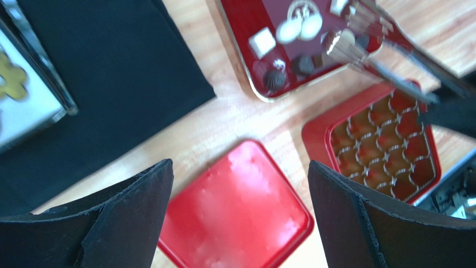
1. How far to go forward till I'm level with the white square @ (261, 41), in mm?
Roughly 211 mm.
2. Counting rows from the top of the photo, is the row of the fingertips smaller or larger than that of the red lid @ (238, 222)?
Smaller.
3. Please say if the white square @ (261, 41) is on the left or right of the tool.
Right.
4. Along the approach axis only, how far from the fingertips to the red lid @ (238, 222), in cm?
Roughly 4.5 cm.
